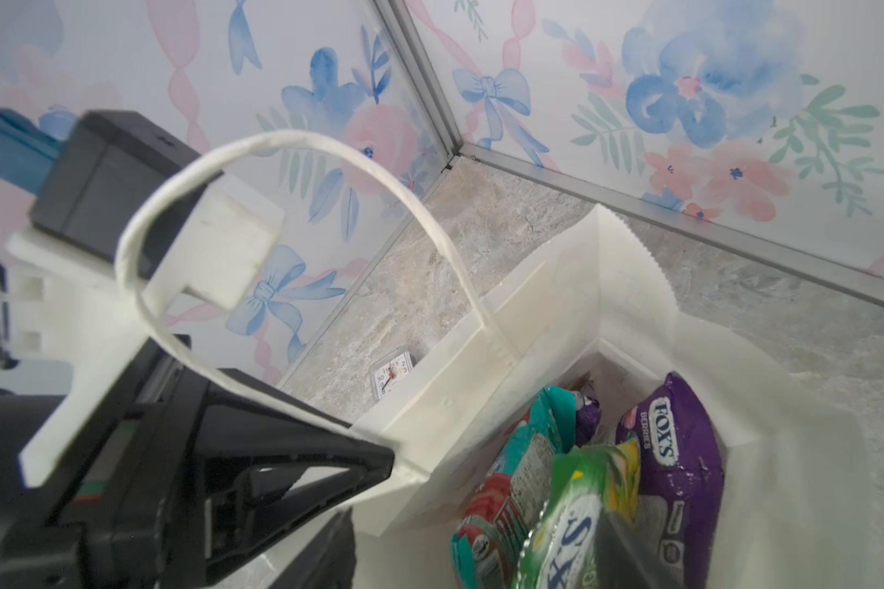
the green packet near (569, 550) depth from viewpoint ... 16.1 centimetres.
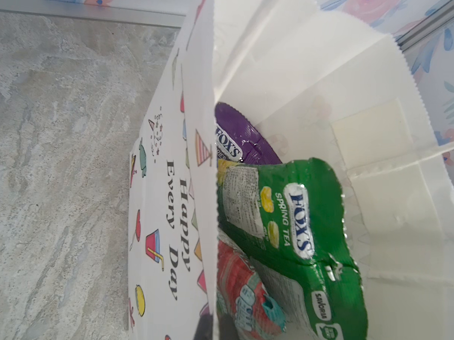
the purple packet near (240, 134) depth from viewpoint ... 25.0 centimetres.
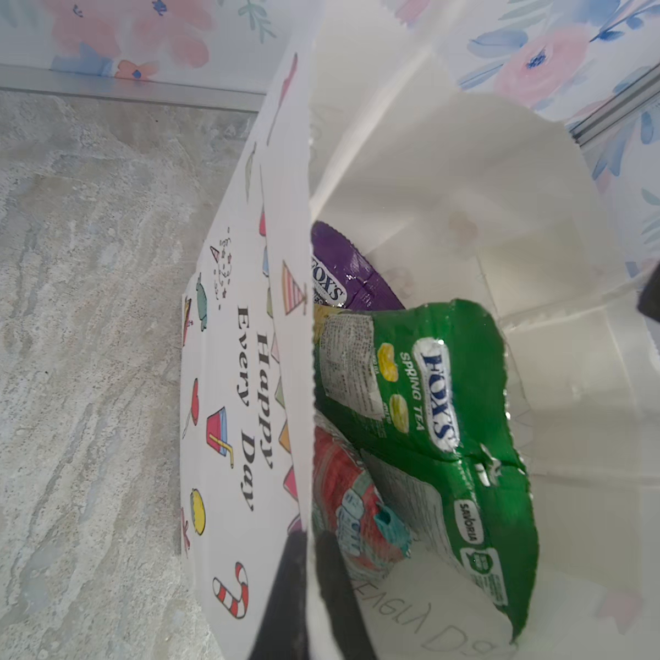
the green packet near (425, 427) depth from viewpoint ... 15.3 centimetres.
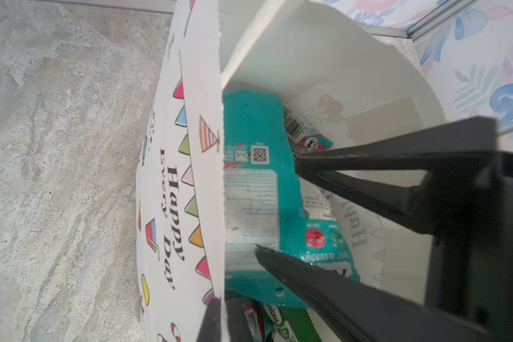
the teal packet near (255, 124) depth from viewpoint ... 18.2 centimetres.
